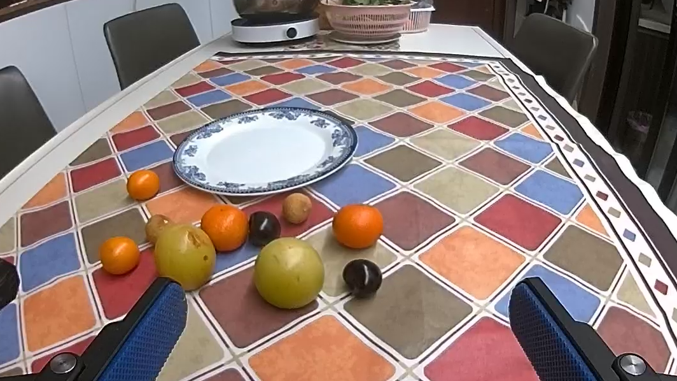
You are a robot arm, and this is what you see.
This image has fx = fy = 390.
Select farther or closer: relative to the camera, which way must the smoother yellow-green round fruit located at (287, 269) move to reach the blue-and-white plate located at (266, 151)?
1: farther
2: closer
1
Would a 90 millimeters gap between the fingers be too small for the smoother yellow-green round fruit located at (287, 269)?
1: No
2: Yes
1
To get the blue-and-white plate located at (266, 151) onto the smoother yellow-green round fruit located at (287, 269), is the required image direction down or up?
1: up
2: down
2
